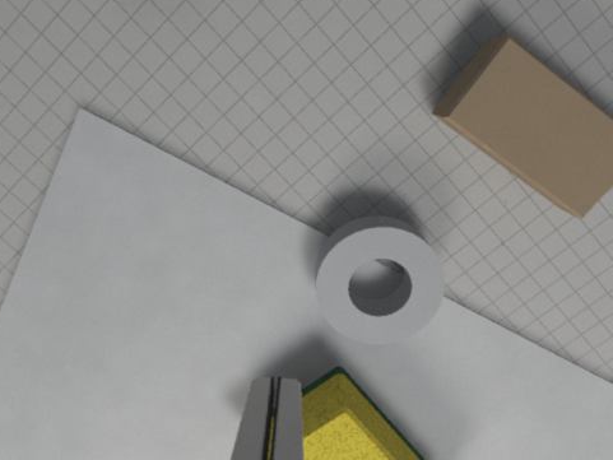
Question: After a 0.19 meters push forward along its pointing axis, is the end effector still shy of the block located at x=533, y=125? Write 1 for yes and 0 for no.
Answer: 0

Question: Is the surface at x=293, y=222 still farther away than 0.07 meters along the line the tool tip is pointing? Write 1 for yes and 0 for no.
Answer: 1

Question: Determine whether the block located at x=533, y=125 is positioned to the right of the gripper in the frame. Write 1 for yes and 0 for no.
Answer: 1

Question: Report the horizontal and vertical correction that brings the gripper in line with the surface at x=380, y=458.
Answer: right: 0.046 meters and down: 0.126 meters

Question: what is distance of the surface at x=380, y=458 to the camera
Answer: 0.246 meters

